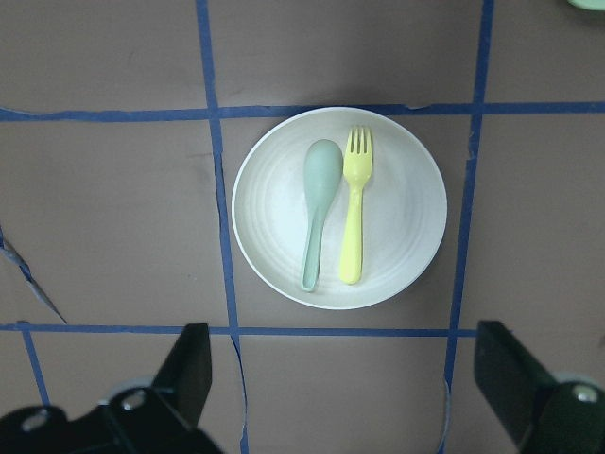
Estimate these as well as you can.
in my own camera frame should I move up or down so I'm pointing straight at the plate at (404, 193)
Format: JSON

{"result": "up"}

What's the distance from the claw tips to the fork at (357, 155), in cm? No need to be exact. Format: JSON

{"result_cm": 27}

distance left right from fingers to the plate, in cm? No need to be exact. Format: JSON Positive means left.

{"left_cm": -7}

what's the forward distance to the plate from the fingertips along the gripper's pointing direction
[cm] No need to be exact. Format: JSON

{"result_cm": 28}

